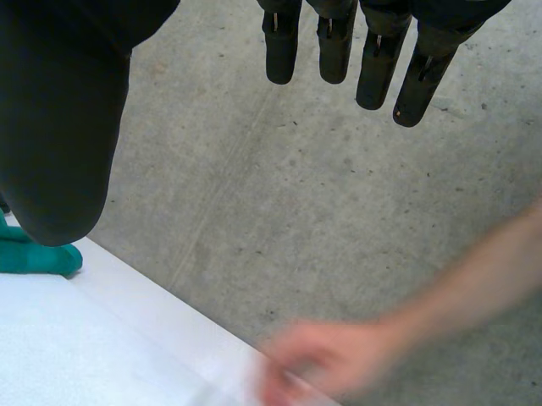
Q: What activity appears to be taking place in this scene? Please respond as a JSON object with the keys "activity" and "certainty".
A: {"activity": "a person is moving a hand over the edge of a white surface near a robotic hand; the exact task is unclear", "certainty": "low"}
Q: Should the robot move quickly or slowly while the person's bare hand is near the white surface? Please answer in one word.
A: Slowly
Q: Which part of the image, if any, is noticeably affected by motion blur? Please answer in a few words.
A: The human hand and forearm
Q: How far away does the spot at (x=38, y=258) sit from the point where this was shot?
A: 50.7 centimetres
